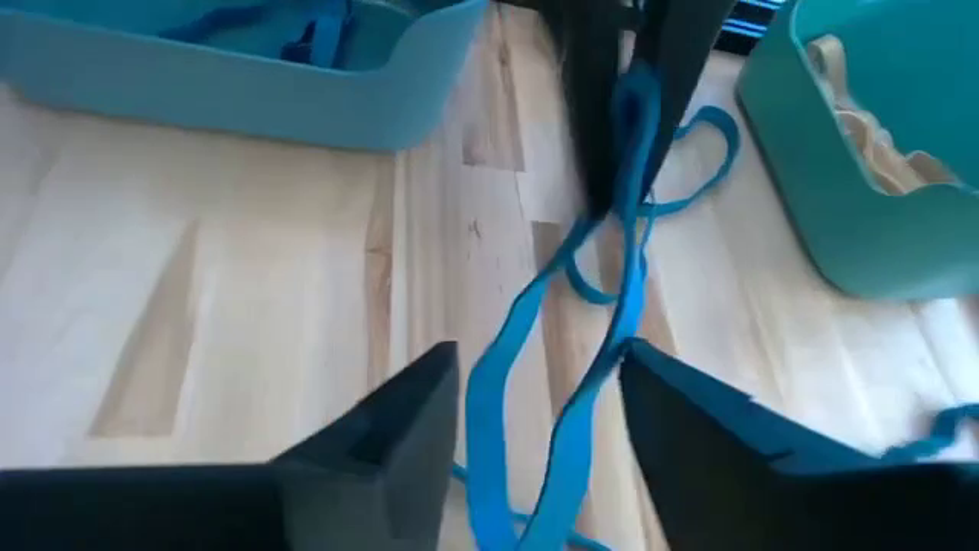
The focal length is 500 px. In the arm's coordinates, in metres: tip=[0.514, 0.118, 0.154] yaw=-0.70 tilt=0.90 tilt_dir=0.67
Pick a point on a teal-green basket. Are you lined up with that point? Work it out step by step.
Teal-green basket: pixel (892, 245)
Going straight down, the gripper lands at: (498, 411)
Error right in the picture ≈ 0.274 m
Error up in the picture ≈ 0.135 m
Picture right, in the arm's axes = (cos(yaw), sin(yaw)) = (cos(-0.70), sin(-0.70)) = (0.765, -0.644)
Picture up, in the arm's axes = (-sin(yaw), cos(yaw)) = (0.644, 0.765)
Move = error right × picture right + error up × picture up = 0.274 × (0.765, -0.644) + 0.135 × (0.644, 0.765) = (0.297, -0.073) m
Target = tip + move = (0.514, 0.118) + (0.297, -0.073) = (0.811, 0.045) m
Distance to move = √(0.297² + (-0.073)²) = 0.306 m
Lined up (within 0.02 m)? 0.306 ≥ 0.02, so no
